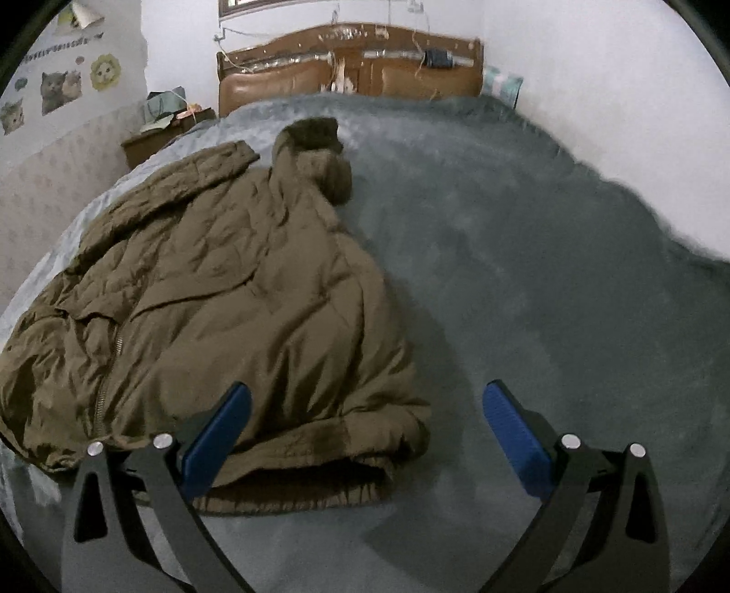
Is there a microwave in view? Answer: No.
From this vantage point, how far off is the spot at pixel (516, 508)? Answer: 13.6 cm.
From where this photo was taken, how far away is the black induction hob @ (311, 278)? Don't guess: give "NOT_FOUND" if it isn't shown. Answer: NOT_FOUND
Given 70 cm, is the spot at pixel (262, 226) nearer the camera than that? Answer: Yes.
